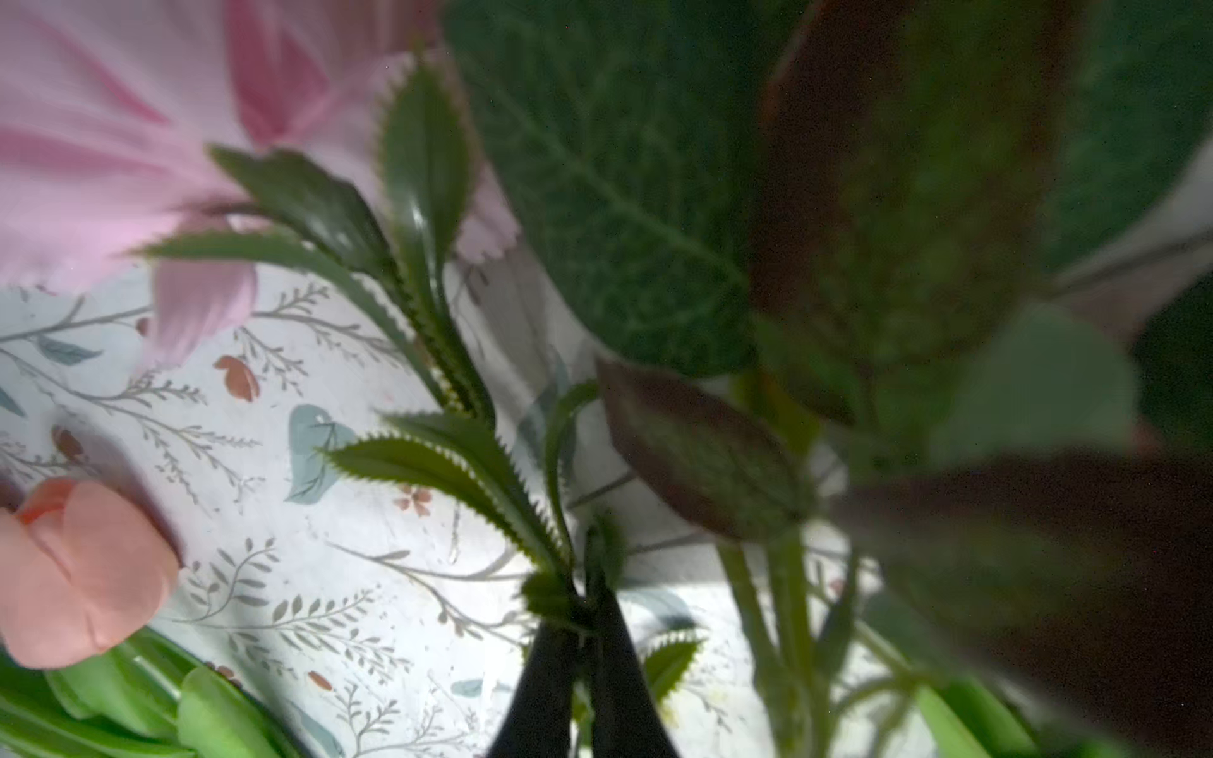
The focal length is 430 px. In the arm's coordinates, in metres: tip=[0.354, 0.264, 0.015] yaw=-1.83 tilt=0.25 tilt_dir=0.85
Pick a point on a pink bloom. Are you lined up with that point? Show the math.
Pink bloom: pixel (90, 564)
Spot straight below the gripper: (596, 590)
Gap right in the picture ~ -0.128 m
Gap up in the picture ~ -0.002 m
Picture right, in the arm's axes = (cos(yaw), sin(yaw)) = (cos(-1.83), sin(-1.83)) = (-0.256, -0.967)
Picture up, in the arm's axes = (-sin(yaw), cos(yaw)) = (0.967, -0.256)
Move = gap right * picture right + gap up * picture up = -0.128 * (-0.256, -0.967) + (-0.002) * (0.967, -0.256) = (0.031, 0.124) m
New position = tip + move = (0.354, 0.264) + (0.031, 0.124) = (0.385, 0.388) m
Distance to move = sqrt(0.031**2 + 0.124**2) = 0.128 m
Lined up (within 0.02 m)? 0.128 >= 0.02, so no
